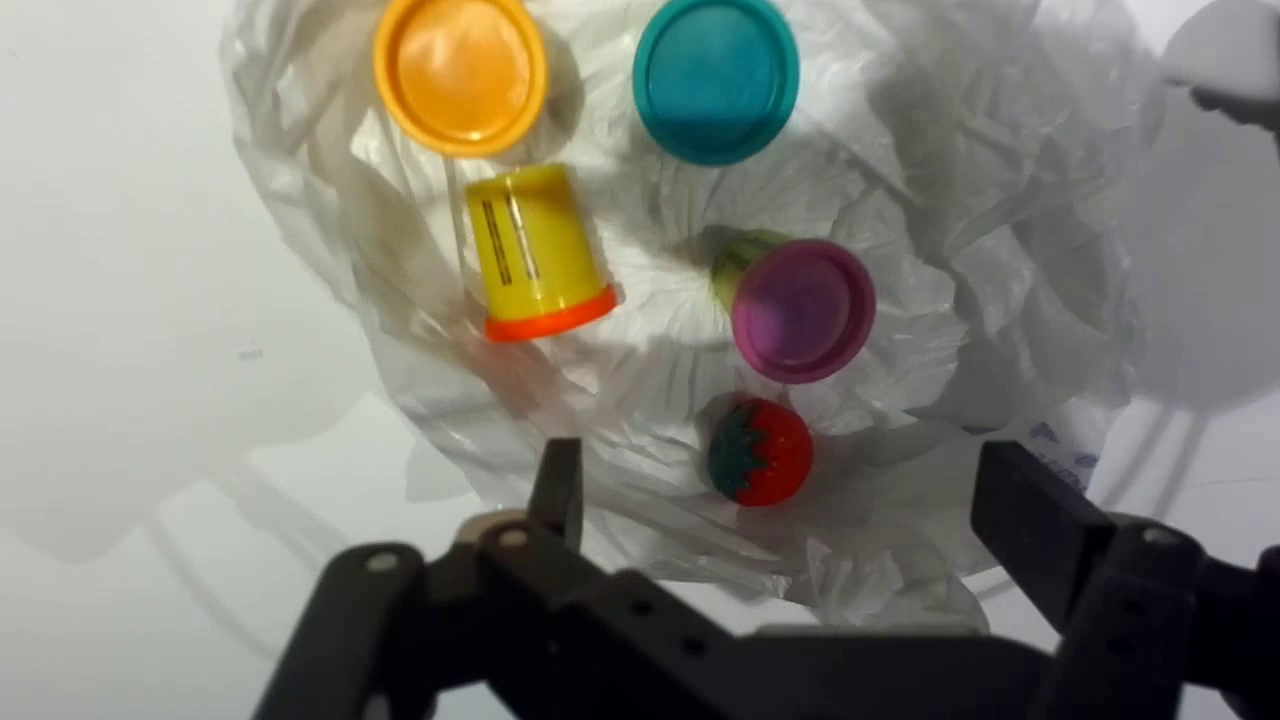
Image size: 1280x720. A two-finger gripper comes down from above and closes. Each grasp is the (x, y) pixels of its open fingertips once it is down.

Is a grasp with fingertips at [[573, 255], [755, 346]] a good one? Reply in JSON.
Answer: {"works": false, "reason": "finger_hits_object"}

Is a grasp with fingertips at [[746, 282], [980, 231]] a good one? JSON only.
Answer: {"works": false, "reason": "finger_hits_object"}

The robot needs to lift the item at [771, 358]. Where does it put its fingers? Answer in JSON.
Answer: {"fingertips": [[710, 349], [866, 228]]}

